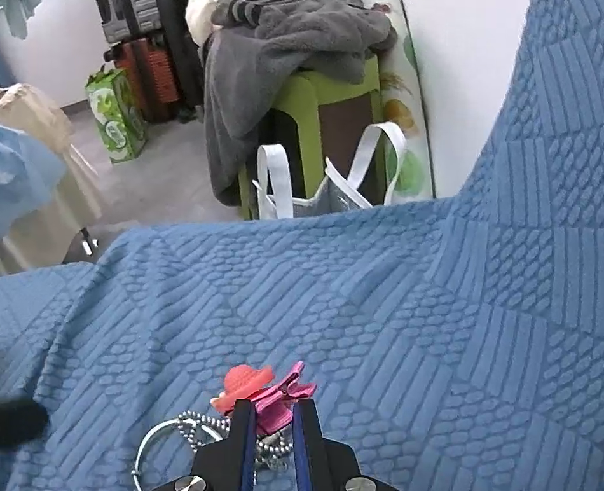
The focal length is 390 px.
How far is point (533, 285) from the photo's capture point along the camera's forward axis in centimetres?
23.4

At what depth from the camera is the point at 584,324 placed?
0.606ft

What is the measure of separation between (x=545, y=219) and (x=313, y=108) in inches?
19.10

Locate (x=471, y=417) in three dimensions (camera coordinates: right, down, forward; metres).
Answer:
(0.114, 0.107, 0.221)

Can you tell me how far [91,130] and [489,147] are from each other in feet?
6.478

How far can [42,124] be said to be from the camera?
0.707 metres

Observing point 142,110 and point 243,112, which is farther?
point 142,110

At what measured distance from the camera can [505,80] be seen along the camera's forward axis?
0.415 m

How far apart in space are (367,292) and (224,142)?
1.979 feet

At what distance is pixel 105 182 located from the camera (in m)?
1.314

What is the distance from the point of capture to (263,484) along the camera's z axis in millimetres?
196

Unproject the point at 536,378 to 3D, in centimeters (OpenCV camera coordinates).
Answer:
(15.5, 7.9, 21.1)

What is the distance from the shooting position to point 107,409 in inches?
9.08

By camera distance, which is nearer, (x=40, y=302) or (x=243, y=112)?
(x=40, y=302)

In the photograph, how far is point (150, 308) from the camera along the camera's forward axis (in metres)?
0.297

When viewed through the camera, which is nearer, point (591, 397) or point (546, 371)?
point (591, 397)

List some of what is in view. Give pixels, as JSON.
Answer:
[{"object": "coral flower", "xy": [267, 384]}]

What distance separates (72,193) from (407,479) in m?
0.943
